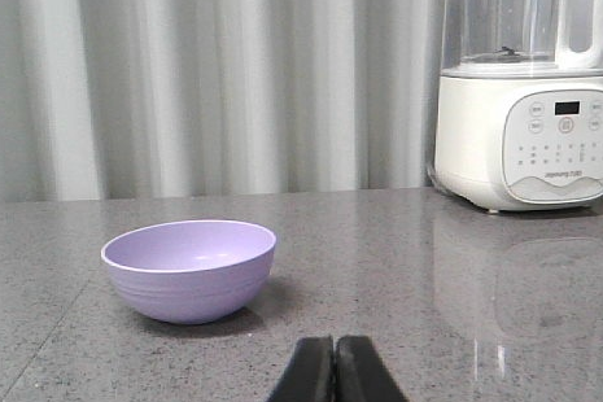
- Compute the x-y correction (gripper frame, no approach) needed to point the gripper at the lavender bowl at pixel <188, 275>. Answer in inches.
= 4 left / 5 down
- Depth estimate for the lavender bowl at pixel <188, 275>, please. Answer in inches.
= 17
